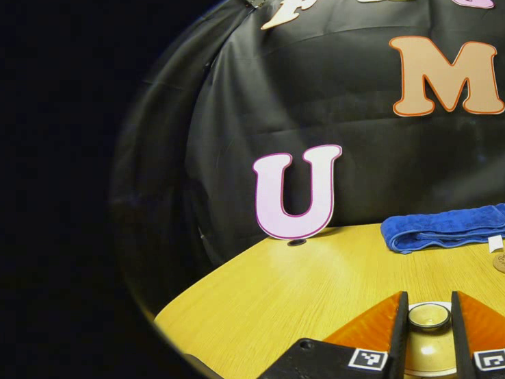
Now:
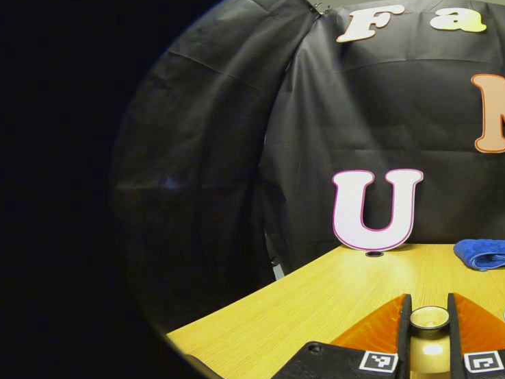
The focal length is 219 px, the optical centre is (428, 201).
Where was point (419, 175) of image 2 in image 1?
[337, 149]
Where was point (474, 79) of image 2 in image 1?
[393, 42]
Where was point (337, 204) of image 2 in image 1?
[258, 193]
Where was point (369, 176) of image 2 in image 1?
[287, 158]
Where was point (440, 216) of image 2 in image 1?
[364, 193]
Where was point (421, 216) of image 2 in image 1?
[343, 195]
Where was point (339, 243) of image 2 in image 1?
[264, 234]
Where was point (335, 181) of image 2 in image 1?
[255, 169]
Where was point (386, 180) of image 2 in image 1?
[304, 160]
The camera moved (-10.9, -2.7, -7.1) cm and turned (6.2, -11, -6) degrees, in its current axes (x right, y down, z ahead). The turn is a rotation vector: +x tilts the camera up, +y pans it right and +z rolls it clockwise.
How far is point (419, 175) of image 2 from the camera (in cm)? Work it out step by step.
Same point in image 1: (337, 149)
Lens distortion: too large to triangulate
Estimated depth: about 73.5 cm
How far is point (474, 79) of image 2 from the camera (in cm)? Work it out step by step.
Same point in image 1: (393, 42)
Lens distortion: too large to triangulate
Estimated depth: about 67.5 cm
